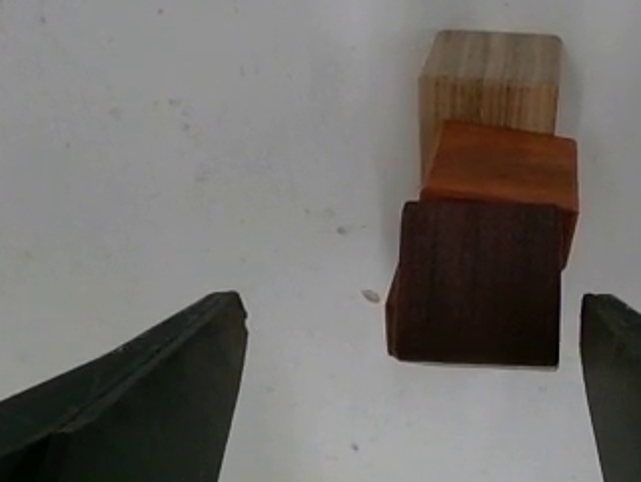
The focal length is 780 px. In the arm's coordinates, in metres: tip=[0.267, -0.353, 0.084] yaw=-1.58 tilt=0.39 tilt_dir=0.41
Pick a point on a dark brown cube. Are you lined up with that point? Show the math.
Dark brown cube: at (474, 299)
Going straight down, the gripper lands at: (406, 310)
Offset right in the image ≈ 0.013 m
Offset up in the image ≈ 0.003 m
Image right, in the arm's axes = (cos(yaw), sin(yaw)) = (cos(-1.58), sin(-1.58)) = (-0.009, -1.000)
Image up, in the arm's axes = (-sin(yaw), cos(yaw)) = (1.000, -0.009)
Move = offset right × image right + offset up × image up = 0.013 × (-0.009, -1.000) + 0.003 × (1.000, -0.009) = (0.003, -0.013) m
New position = tip + move = (0.267, -0.353) + (0.003, -0.013) = (0.270, -0.366) m
Distance to move = √(0.003² + (-0.013)²) = 0.013 m
Lined up (within 0.02 m)? 0.013 < 0.02, so yes
